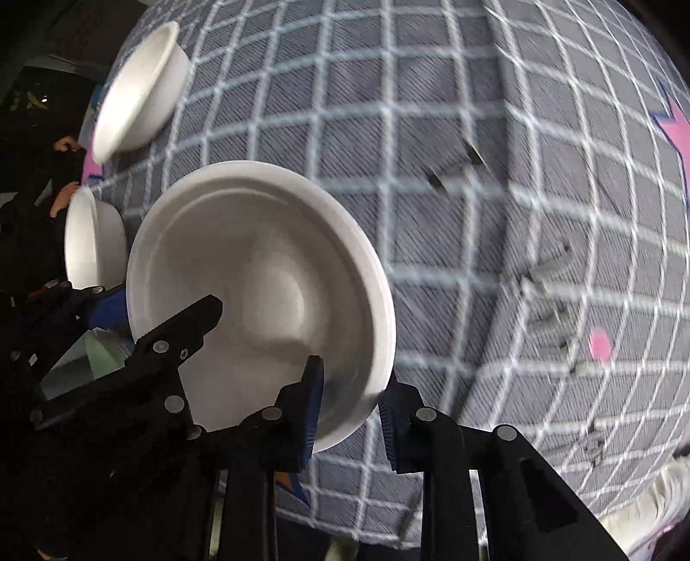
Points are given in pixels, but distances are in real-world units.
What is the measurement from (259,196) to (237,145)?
0.142 m

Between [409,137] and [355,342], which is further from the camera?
[409,137]

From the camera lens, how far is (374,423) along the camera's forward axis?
195 mm

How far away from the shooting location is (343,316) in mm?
115

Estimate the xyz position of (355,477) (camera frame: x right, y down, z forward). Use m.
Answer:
(0.007, 0.176, 0.210)

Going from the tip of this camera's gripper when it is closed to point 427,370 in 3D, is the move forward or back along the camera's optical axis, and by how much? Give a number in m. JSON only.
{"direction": "forward", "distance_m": 0.052}

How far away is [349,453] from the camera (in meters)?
0.206

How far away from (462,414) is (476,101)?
9.21 inches

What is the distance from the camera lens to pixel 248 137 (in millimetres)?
189

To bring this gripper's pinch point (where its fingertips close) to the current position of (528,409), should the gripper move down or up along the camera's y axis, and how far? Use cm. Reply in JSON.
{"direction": "down", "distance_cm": 5.7}

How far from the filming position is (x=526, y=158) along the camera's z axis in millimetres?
136

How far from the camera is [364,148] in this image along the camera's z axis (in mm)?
167

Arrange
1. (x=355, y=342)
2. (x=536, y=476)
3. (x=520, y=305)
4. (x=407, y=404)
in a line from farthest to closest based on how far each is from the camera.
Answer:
(x=520, y=305)
(x=355, y=342)
(x=407, y=404)
(x=536, y=476)

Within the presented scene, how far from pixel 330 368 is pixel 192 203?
0.101 metres

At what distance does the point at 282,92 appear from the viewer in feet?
0.571

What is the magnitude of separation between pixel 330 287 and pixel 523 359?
0.152 meters

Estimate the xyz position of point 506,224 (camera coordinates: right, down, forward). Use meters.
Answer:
(0.105, -0.046, 0.150)

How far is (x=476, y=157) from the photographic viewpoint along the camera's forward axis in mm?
147

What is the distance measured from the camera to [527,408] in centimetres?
16.1

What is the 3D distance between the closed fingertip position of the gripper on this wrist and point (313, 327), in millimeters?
27

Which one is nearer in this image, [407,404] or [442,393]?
[407,404]

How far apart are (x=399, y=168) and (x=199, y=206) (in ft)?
0.417

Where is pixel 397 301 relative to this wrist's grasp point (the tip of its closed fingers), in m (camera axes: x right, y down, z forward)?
(0.033, -0.030, 0.050)

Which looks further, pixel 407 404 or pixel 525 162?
pixel 525 162

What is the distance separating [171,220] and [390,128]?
150 mm

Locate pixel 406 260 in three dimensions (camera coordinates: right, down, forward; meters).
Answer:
(0.039, -0.022, 0.173)

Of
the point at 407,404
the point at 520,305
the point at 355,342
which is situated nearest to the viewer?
the point at 407,404
